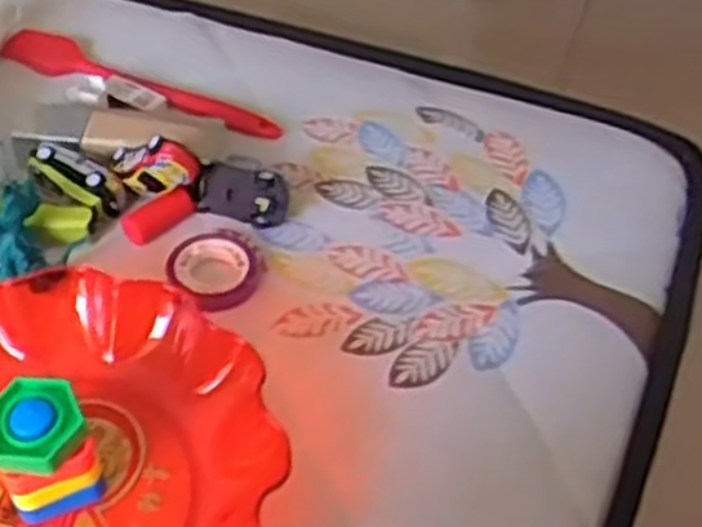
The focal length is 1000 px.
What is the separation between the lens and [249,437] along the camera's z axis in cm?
44.0

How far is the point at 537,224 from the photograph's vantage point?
57.9 centimetres

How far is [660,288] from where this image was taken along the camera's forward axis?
56.5cm

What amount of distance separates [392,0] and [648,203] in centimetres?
91.9

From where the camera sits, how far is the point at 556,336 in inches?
20.97

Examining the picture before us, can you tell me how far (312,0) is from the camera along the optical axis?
150.0 cm

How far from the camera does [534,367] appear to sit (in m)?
0.518

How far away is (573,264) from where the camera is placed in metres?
0.567

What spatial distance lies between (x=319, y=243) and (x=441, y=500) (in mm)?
162

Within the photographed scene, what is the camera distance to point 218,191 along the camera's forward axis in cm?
56.4

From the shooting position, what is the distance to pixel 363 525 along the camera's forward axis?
451 mm

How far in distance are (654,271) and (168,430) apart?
10.96 inches

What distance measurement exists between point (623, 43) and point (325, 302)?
1.145 meters

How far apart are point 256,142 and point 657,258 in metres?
0.234

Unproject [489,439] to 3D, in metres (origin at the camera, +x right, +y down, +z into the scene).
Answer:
(0.063, 0.083, 0.488)

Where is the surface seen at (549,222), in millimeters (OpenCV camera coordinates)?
(106, -22, 580)

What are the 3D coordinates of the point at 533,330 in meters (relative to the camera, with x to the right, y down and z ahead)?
(0.090, 0.034, 0.532)

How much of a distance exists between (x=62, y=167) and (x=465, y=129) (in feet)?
0.785
